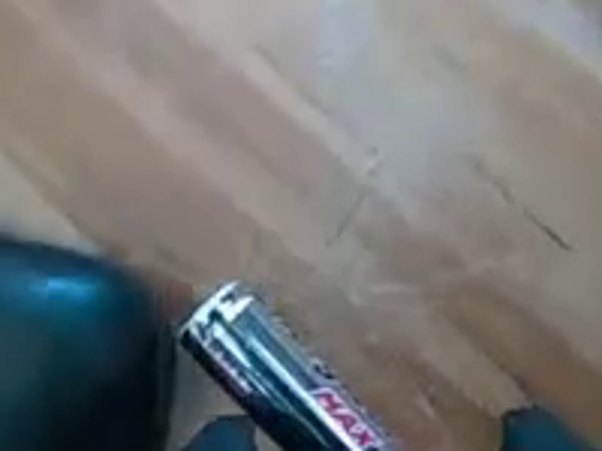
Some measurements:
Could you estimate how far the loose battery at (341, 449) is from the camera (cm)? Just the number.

9.1

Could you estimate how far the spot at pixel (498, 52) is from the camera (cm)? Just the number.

8.9

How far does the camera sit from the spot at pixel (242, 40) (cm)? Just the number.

9.5

